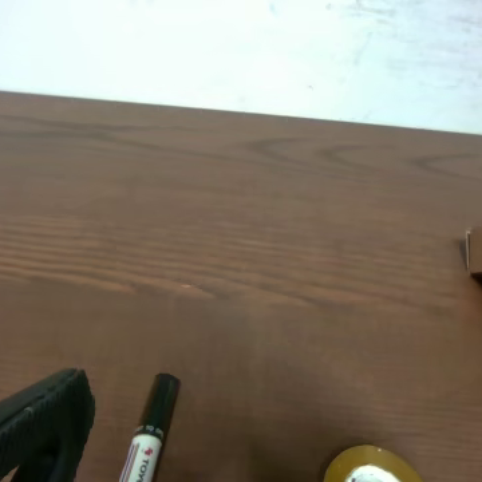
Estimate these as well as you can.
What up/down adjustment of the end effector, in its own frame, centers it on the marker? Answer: Just 0.120 meters down.
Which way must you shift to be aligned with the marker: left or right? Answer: left
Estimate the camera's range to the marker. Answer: 0.227 meters from the camera.
